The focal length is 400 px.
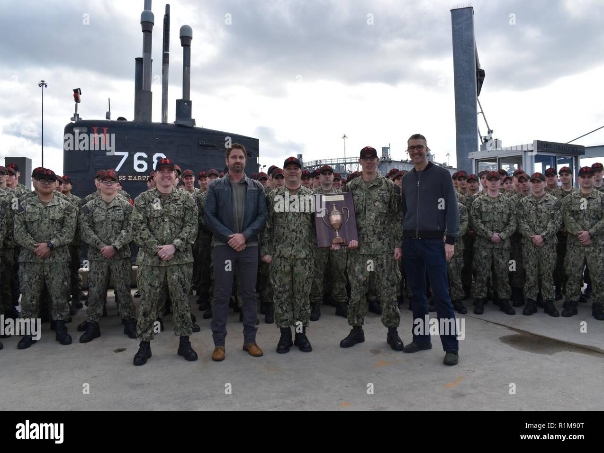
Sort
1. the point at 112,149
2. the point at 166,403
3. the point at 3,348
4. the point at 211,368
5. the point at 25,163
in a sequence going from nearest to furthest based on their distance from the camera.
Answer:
1. the point at 166,403
2. the point at 211,368
3. the point at 3,348
4. the point at 112,149
5. the point at 25,163

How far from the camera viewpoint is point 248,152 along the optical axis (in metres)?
8.29

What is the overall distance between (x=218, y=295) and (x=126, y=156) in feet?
14.9

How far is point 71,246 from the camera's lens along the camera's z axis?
5230mm

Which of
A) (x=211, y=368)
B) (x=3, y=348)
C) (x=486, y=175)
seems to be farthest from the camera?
(x=486, y=175)

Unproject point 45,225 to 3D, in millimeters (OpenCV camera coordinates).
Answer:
(-2745, -8, 4290)

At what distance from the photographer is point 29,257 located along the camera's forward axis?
167 inches

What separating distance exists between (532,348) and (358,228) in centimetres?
202

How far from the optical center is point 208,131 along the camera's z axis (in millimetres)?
7830

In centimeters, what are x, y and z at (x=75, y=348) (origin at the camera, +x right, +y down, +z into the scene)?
(-231, 124, 408)

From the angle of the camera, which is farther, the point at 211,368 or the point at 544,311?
the point at 544,311

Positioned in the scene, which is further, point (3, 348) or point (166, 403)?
point (3, 348)

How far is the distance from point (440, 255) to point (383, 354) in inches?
41.9

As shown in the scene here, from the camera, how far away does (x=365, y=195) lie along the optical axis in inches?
159

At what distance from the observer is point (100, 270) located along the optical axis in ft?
14.7

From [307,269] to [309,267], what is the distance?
31mm

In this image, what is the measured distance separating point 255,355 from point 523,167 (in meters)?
8.15

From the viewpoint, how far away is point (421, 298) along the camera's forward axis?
12.9 ft

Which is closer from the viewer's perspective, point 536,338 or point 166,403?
point 166,403

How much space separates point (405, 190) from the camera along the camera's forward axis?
3.95 metres

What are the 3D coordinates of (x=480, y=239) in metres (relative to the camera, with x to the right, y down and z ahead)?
(2.43, 0.17, 5.49)

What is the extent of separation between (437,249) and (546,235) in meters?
2.46

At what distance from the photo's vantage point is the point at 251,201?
3.93 metres
